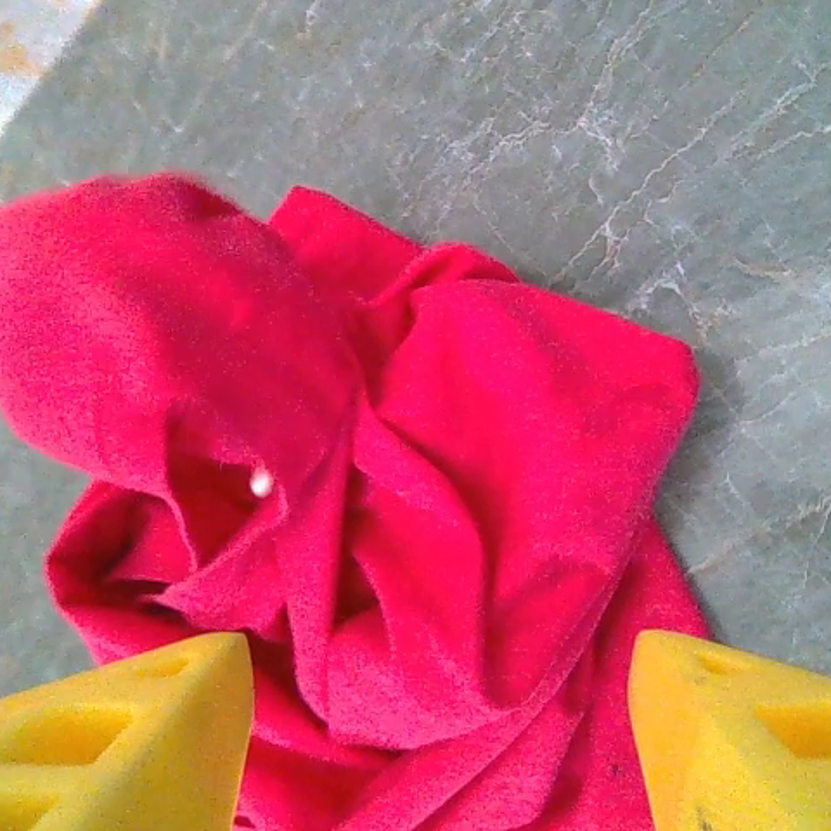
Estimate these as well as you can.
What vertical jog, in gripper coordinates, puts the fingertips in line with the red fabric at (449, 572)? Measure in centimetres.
6.7 down
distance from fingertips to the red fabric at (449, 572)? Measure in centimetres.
12.2
